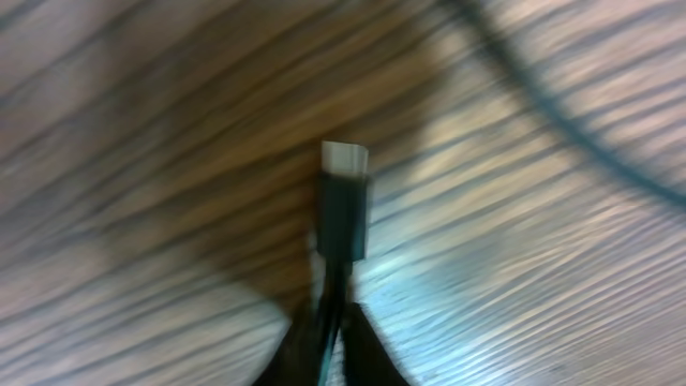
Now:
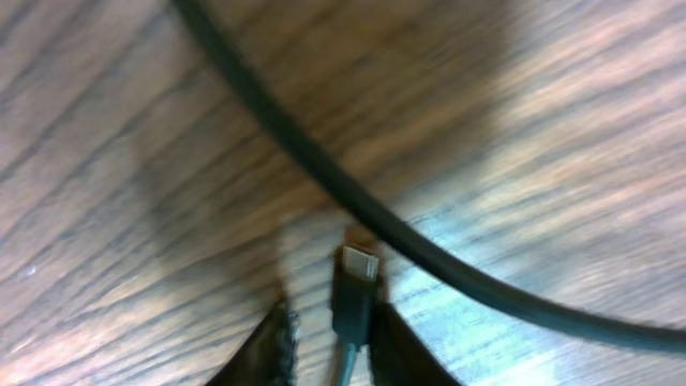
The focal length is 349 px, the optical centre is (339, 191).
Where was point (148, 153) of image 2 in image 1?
[198, 21]
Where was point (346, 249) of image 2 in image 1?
moved
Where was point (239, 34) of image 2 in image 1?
out of view
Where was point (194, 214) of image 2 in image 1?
[237, 108]
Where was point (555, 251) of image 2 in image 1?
[587, 181]
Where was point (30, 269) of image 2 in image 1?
[6, 169]
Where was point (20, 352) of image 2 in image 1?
out of view
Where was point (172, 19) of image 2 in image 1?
out of view
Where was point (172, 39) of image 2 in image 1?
out of view
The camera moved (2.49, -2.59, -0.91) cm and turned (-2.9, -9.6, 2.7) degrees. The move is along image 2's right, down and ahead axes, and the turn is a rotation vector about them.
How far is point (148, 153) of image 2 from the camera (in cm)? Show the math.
Match in image 1: (198, 21)
Lens distortion: small
Without the rotation = (198, 21) rotated by (2.9, 9.6, -2.7) degrees = (252, 14)
Parallax in y = 14 - 153 = -139 px
Pixels from centre = 14 - 191 = -177 px
Depth = (focal length × move down - pixels from centre × move ahead) / parallax = (349 × (-2.59) - (-177) × (-0.91)) / (-139) = (-903.91 - 161.07) / (-139) = -1064.98 / (-139) = 7.7 cm
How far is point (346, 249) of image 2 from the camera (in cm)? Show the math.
Match in image 1: it moved, so can't triangulate
Estimated depth ≈ 8.6 cm
